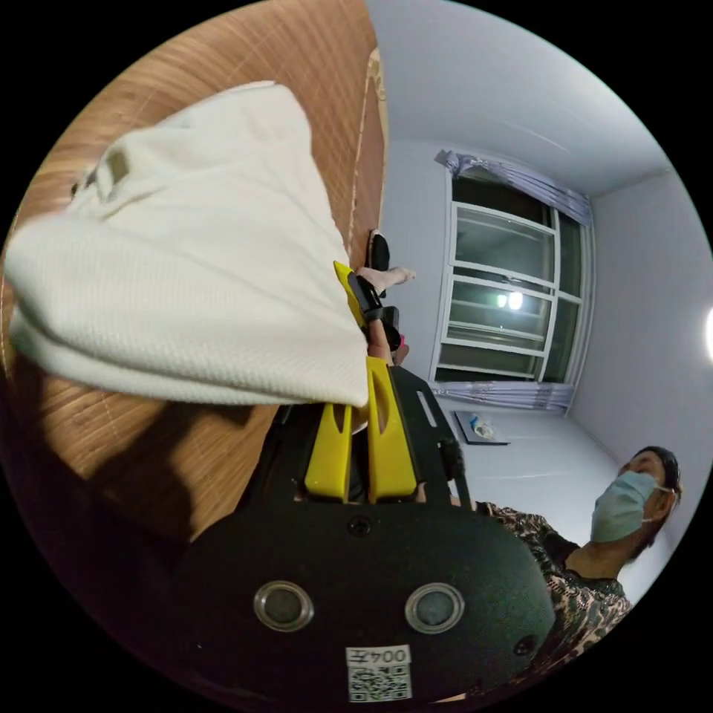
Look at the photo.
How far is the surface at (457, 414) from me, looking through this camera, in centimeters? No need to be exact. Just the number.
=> 228
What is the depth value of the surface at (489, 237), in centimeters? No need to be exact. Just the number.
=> 192
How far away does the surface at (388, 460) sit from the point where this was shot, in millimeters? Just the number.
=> 69
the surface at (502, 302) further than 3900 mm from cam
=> no
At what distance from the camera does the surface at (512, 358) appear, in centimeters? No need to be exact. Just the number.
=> 231
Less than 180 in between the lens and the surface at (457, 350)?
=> yes
